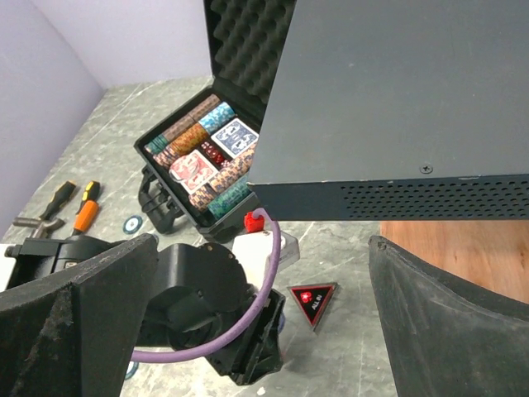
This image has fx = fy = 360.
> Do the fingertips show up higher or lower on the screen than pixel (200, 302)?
higher
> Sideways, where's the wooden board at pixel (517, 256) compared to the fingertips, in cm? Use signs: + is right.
29.3
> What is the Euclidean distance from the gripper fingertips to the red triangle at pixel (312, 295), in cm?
35.5
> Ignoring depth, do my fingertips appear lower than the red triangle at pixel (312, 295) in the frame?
no
